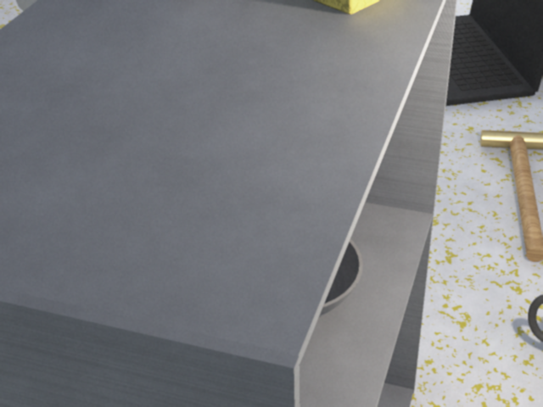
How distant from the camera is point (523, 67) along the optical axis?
1.519m

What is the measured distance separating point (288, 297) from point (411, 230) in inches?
17.66

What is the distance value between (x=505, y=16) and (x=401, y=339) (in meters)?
0.860

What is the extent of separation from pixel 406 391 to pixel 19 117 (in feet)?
2.025

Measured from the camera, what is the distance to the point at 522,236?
1193mm

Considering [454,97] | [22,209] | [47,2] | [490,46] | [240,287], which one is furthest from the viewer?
[490,46]

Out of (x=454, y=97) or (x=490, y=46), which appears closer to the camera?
(x=454, y=97)

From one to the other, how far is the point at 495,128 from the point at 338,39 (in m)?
0.909

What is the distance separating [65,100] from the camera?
513mm

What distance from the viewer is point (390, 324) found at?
70.7 cm

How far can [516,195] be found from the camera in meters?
1.270

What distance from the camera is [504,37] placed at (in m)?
1.587

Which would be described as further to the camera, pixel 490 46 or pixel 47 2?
pixel 490 46

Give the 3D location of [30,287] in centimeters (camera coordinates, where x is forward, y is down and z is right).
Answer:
(38.2, 3.7, -10.7)

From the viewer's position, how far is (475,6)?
67.08 inches

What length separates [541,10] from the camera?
1.449 metres

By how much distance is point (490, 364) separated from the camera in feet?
3.314

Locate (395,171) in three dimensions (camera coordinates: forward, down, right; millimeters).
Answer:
(808, -30, 116)

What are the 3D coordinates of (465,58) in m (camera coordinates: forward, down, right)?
(1.585, -0.267, 0.356)

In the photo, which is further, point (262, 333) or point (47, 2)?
point (47, 2)

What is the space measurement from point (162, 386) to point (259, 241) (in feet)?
0.262

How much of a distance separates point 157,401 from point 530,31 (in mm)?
1273

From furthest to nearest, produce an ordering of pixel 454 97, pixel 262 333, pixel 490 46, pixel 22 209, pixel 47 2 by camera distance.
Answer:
pixel 490 46 → pixel 454 97 → pixel 47 2 → pixel 22 209 → pixel 262 333
